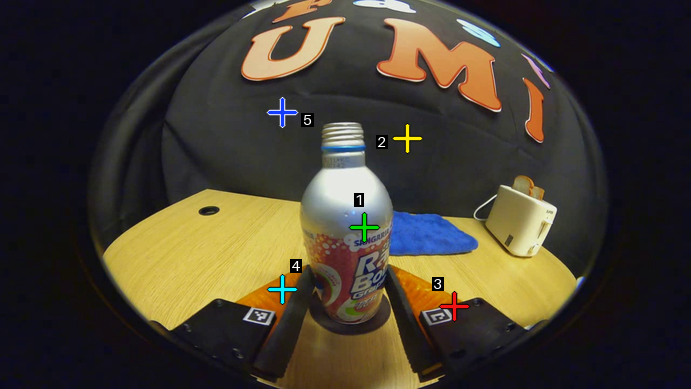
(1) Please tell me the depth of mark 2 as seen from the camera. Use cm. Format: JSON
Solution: {"value_cm": 34.5}
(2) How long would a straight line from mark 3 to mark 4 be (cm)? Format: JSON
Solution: {"value_cm": 11.0}
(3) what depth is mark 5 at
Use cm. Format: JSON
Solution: {"value_cm": 32.9}
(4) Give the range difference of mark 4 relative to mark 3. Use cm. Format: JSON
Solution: {"value_cm": 3.5}
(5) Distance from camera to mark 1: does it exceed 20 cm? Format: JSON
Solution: {"value": false}
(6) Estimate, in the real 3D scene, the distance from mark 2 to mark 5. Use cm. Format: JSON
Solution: {"value_cm": 29.0}
